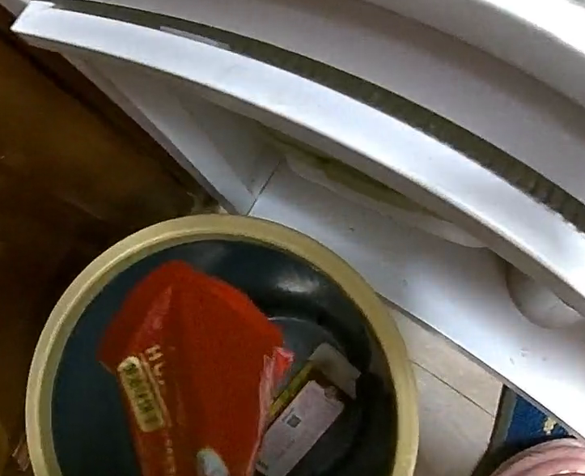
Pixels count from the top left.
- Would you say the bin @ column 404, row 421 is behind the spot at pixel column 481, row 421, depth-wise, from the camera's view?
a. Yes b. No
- b
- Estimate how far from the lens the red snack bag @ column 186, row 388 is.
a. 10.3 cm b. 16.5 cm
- a
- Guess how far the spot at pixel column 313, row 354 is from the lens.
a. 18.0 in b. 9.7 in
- a
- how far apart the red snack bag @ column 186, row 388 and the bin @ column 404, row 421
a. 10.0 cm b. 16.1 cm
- b
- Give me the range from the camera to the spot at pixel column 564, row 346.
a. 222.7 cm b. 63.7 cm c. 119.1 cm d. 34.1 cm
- d
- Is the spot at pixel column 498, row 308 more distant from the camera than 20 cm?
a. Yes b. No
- a
